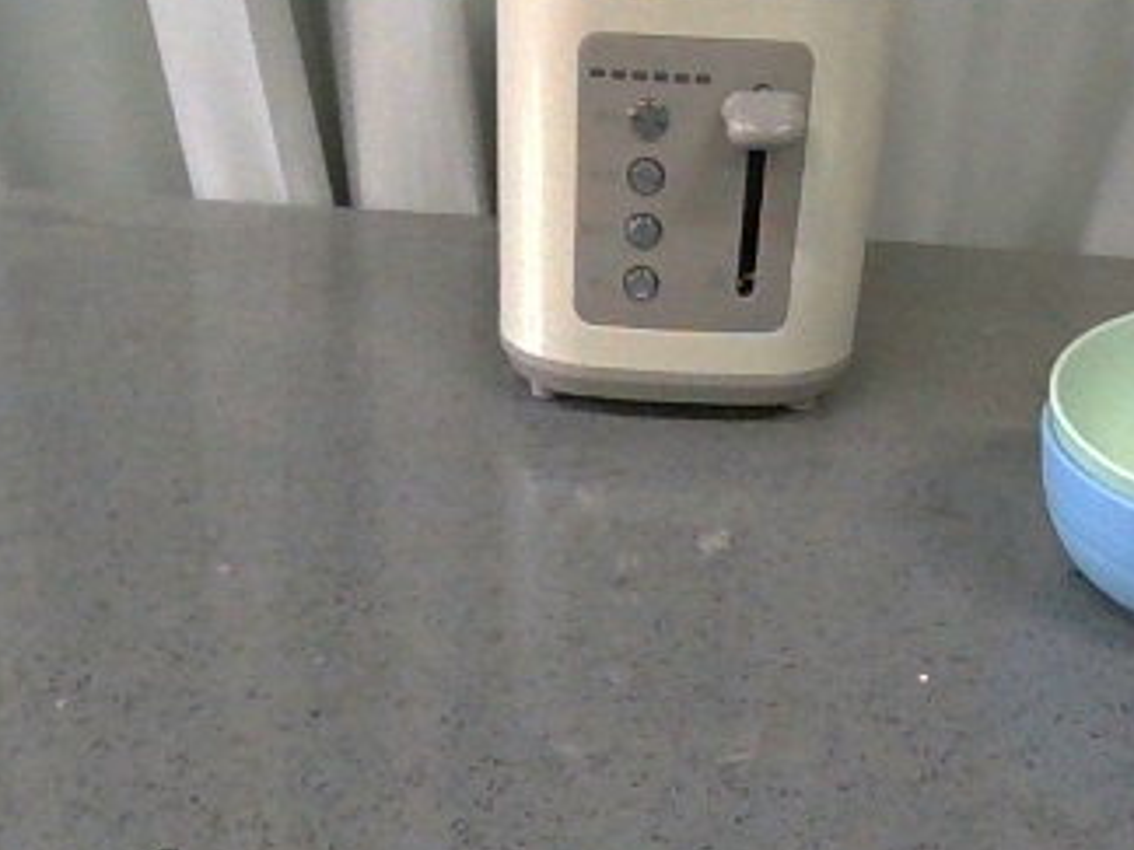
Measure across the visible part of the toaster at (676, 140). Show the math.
Physical size ≈ 14.0 cm
Edge pixels: (503, 131), (877, 151)
Size in pixels = √((877 − 503)² + (151 − 131)²) = 375 px
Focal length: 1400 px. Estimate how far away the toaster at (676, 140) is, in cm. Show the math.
Depth = focal length × physical size / size in pixels = 1400 × 14.0 / 375 = 52.3 cm
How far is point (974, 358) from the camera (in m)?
0.647
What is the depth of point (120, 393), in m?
0.590
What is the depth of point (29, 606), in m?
0.451
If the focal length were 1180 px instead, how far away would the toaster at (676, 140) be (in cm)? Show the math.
Depth = focal length × physical size / size in pixels = 1180 × 14.0 / 375 = 44.1 cm
